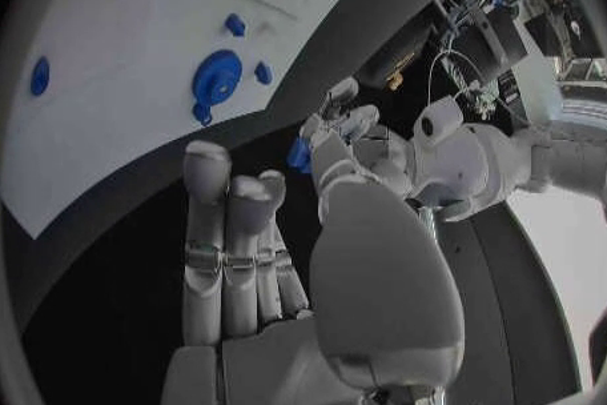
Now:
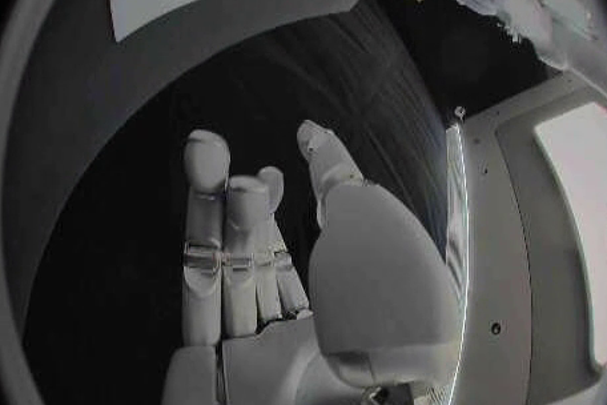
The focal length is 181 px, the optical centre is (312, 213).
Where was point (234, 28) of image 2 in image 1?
[164, 175]
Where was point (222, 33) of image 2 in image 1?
[150, 183]
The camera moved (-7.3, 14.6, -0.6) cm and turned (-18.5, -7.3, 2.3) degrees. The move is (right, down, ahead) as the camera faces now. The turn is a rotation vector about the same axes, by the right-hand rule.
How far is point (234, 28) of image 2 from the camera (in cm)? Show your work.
Same point in image 1: (164, 175)
Lens distortion: too large to triangulate
Depth by eye ≈ 23.7 cm
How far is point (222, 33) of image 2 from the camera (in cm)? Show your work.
Same point in image 1: (150, 183)
Lens distortion: too large to triangulate
Depth by eye ≈ 22.4 cm
